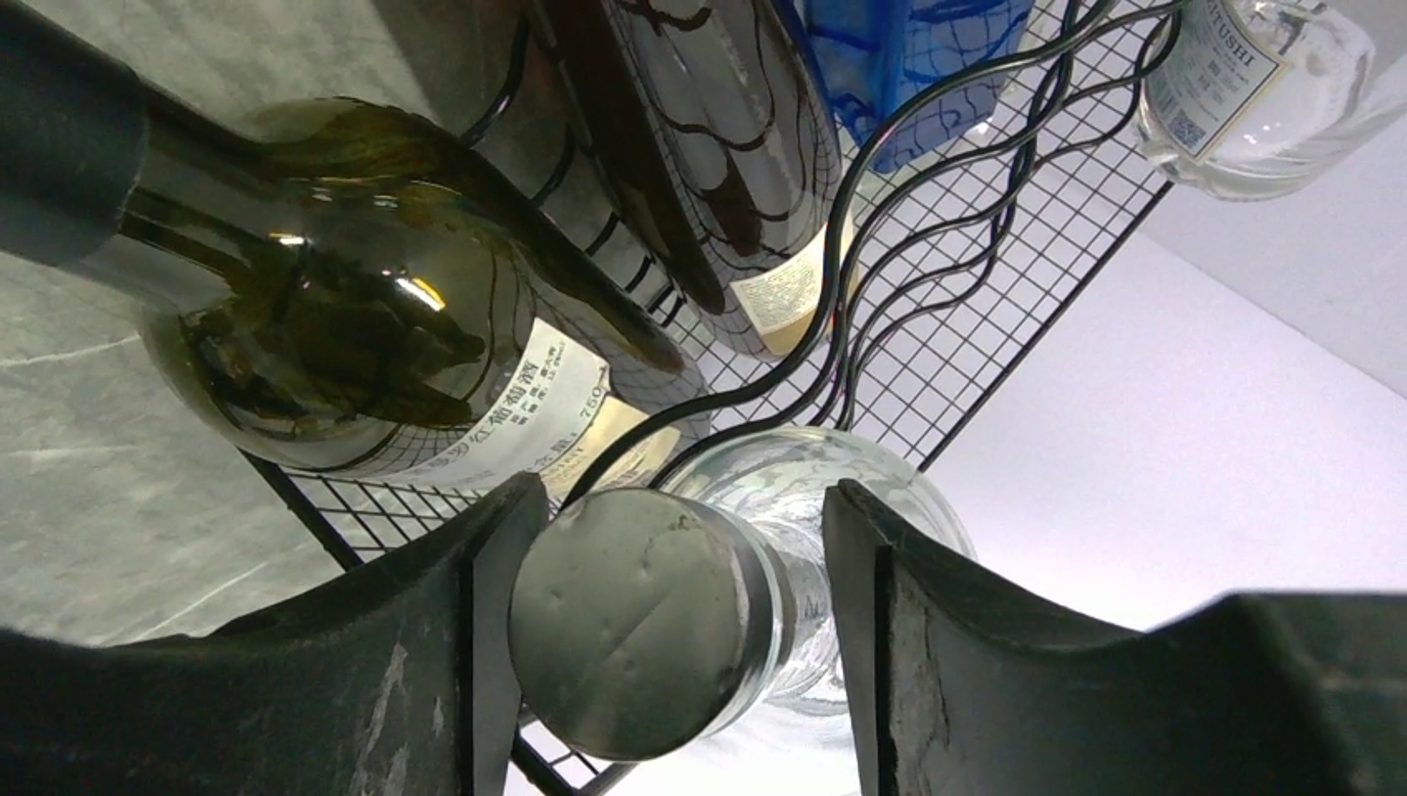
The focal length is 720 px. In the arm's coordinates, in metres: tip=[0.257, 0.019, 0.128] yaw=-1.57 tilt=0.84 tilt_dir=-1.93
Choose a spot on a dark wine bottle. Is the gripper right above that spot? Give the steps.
Dark wine bottle: at (394, 335)
Where the gripper would land: (568, 373)
Offset right in the image ≈ -0.023 m
Offset up in the image ≈ 0.034 m
Image right, in the arm's axes = (cos(yaw), sin(yaw)) = (cos(-1.57), sin(-1.57)) = (0.001, -1.000)
Image up, in the arm's axes = (-sin(yaw), cos(yaw)) = (1.000, 0.001)
Move = offset right × image right + offset up × image up = -0.023 × (0.001, -1.000) + 0.034 × (1.000, 0.001) = (0.034, 0.023) m
Goal = tip + move = (0.257, 0.019) + (0.034, 0.023) = (0.291, 0.042) m
Distance to move = √(0.034² + 0.023²) = 0.041 m
Lined up (within 0.02 m)? 0.041 ≥ 0.02, so no
